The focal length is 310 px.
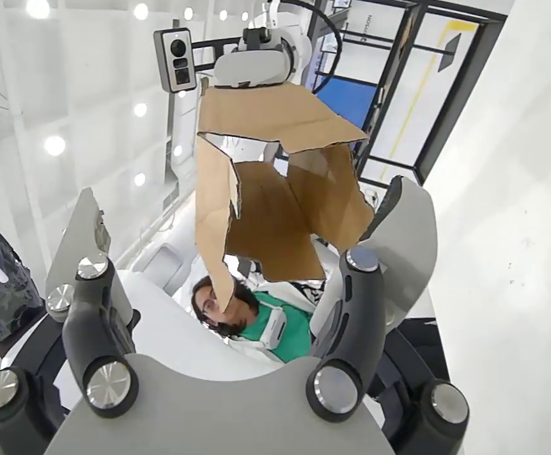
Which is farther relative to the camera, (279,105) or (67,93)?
(67,93)

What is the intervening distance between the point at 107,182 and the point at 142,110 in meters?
1.220

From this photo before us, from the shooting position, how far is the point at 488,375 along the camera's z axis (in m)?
0.390

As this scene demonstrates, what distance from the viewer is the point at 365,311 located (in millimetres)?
80

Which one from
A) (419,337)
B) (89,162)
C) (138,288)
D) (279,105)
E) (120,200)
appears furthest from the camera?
(120,200)

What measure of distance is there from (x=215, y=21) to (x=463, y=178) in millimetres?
5957

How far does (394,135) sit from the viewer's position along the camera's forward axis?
3.481 m

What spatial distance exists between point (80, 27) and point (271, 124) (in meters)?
4.236

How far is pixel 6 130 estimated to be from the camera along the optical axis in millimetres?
2648

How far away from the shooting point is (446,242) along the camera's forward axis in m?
0.569

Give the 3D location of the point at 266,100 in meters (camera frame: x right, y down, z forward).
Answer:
(-0.011, -0.094, 0.224)

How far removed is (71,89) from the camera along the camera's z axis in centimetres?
315.3

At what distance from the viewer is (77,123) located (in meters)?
3.391

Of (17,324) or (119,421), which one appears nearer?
(119,421)

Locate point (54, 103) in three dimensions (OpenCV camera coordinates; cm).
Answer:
(-260.9, -139.1, 302.7)

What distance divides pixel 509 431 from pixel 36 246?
4444mm

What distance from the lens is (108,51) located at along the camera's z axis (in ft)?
11.214

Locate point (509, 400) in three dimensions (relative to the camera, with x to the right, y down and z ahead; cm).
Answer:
(23.0, 17.2, 34.5)

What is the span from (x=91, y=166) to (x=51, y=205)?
2.346 feet

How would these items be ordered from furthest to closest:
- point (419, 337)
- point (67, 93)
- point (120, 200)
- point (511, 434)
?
point (120, 200)
point (67, 93)
point (419, 337)
point (511, 434)

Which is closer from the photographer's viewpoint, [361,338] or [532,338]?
[361,338]

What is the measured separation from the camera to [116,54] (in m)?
3.538

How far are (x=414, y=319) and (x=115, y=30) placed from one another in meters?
4.435
